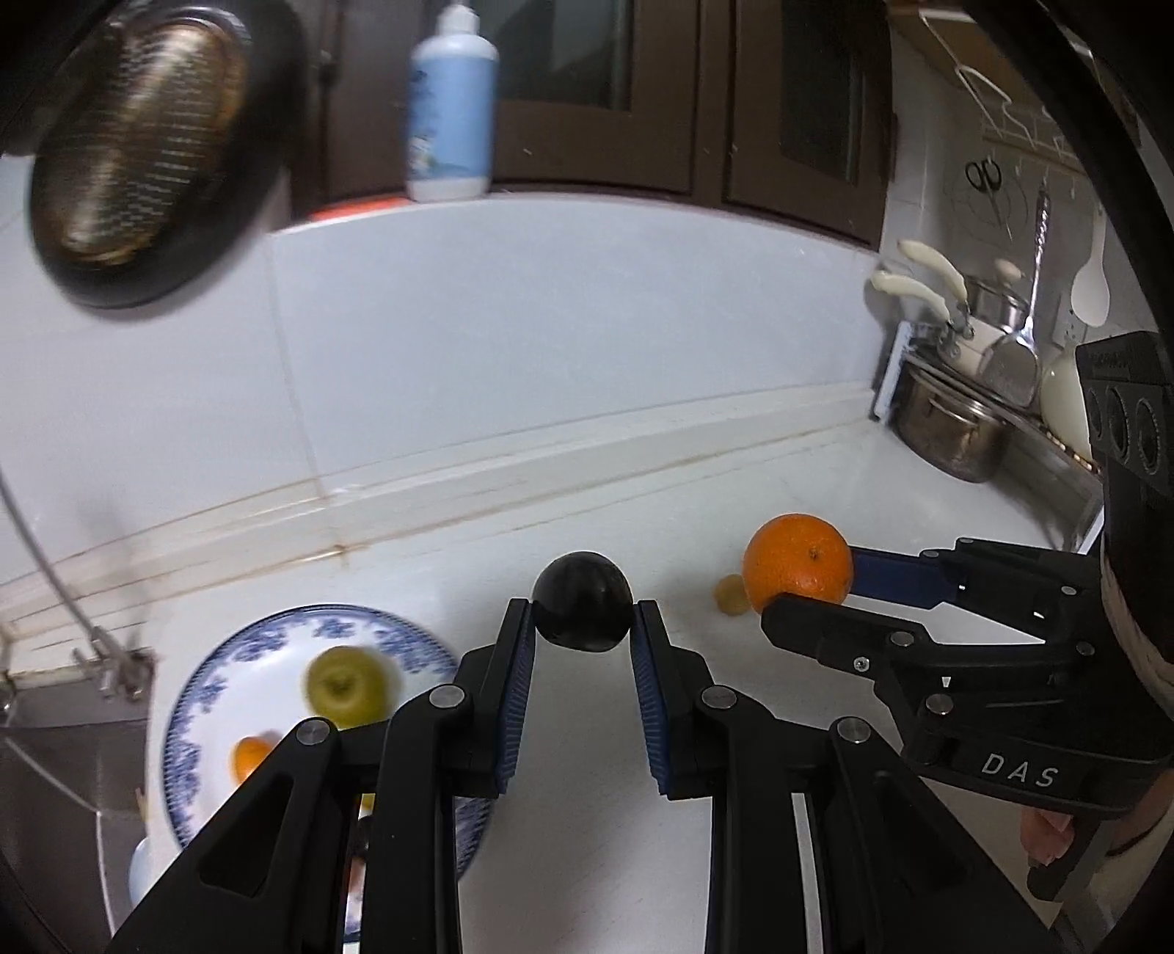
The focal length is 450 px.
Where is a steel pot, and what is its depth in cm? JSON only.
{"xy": [951, 428], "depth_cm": 45.5}
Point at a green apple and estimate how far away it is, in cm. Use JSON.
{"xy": [345, 685], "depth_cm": 19.5}
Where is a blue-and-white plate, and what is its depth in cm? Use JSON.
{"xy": [220, 660], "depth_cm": 21.9}
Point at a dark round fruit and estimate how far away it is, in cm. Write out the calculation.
Location: (582, 600)
Opposite edges: (531, 602), (632, 602)
Apparent size = 632 − 531 = 101 px
True size ≈ 2.8 cm
Depth = focal length × true size / apparent size = 450 × 2.8 / 101 = 12.5 cm
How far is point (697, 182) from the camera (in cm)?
36.4
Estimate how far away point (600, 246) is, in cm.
30.5
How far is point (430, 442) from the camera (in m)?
0.338
